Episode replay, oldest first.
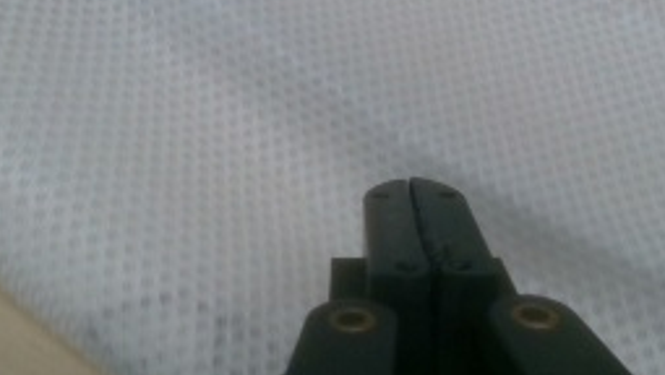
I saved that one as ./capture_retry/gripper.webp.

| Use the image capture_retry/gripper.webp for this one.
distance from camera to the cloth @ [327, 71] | 18.0cm |
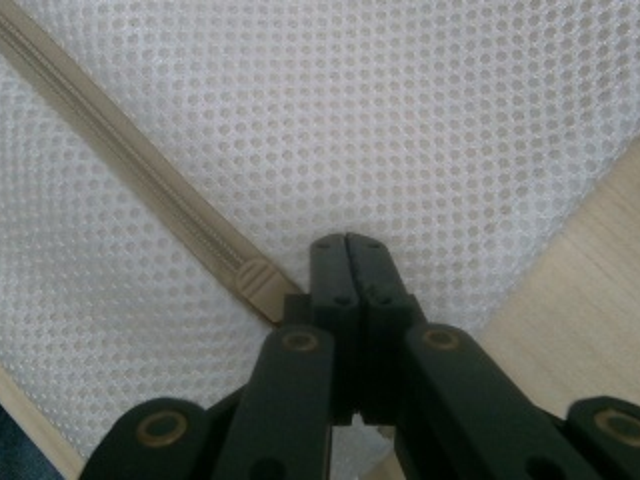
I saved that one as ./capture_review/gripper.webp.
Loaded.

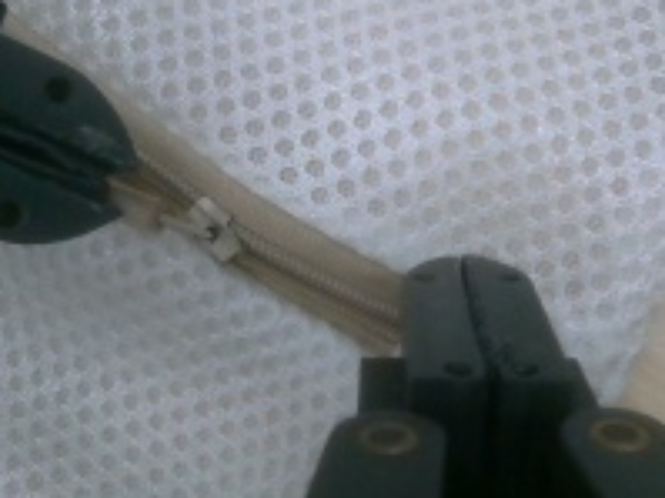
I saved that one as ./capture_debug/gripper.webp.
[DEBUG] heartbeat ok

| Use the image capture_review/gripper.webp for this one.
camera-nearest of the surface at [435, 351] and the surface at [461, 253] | the surface at [435, 351] |
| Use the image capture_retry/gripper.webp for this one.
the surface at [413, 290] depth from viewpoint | 7.8cm |
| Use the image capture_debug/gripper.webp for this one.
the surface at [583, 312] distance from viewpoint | 10.3cm |
